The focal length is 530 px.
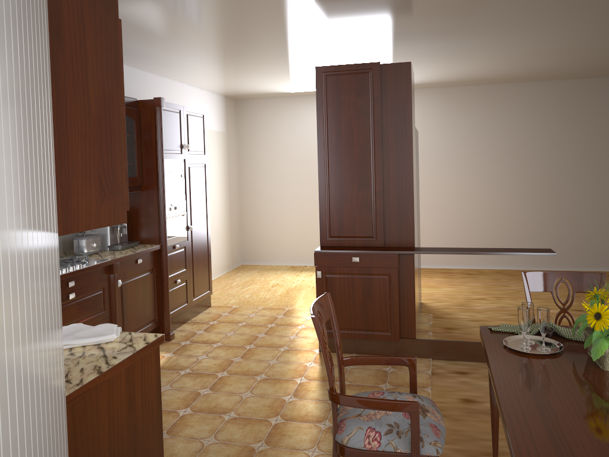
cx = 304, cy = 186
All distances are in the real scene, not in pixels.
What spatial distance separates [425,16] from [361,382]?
2.52 metres

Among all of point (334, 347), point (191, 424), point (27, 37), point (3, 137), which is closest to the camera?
point (3, 137)

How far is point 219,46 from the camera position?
4345mm

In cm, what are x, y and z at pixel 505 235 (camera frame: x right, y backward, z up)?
(267, -698, -65)

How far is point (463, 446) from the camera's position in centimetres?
266

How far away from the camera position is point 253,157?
25.5 ft

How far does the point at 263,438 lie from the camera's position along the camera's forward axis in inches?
110

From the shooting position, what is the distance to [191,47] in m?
4.38

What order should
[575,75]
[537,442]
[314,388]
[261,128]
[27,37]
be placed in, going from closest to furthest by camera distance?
1. [27,37]
2. [537,442]
3. [314,388]
4. [575,75]
5. [261,128]

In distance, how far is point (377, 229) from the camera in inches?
158

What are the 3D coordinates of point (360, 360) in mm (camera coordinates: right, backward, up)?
(219, -2045, -678)

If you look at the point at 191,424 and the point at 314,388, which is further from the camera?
the point at 314,388

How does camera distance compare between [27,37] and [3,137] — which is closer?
[3,137]

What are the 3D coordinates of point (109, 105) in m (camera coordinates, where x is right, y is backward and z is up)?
(-0.64, -1.73, 0.27)

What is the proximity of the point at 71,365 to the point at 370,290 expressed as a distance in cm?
251

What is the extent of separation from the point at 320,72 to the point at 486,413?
2.58 meters

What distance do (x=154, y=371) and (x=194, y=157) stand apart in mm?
3362

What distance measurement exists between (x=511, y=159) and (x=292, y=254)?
3.29 m

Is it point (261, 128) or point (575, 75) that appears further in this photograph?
point (261, 128)

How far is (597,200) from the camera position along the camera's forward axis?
669 centimetres

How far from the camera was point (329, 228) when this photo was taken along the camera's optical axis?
13.5 feet

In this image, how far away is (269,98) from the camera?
25.2ft

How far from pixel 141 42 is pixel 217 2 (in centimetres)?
122
